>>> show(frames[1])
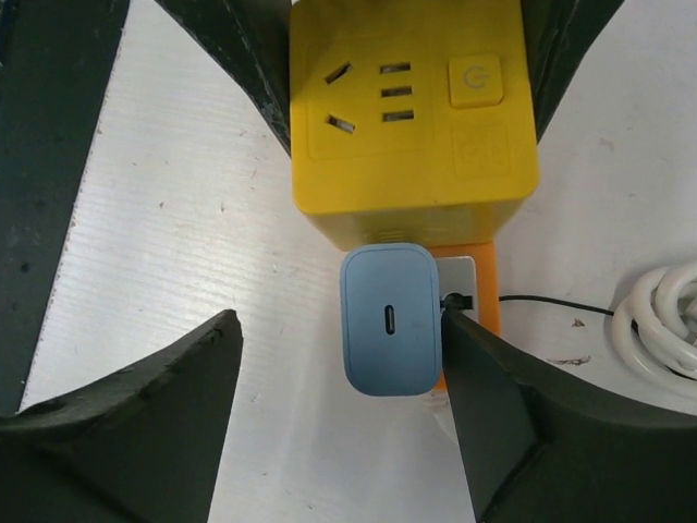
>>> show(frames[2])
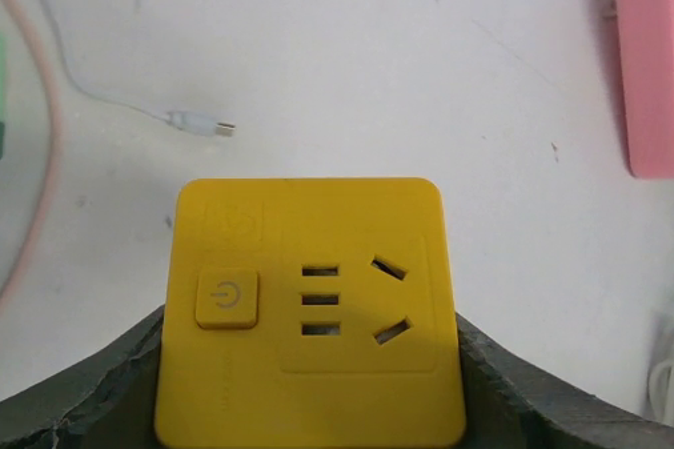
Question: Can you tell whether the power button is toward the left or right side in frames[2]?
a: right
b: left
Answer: b

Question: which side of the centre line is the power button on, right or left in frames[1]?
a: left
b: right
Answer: b

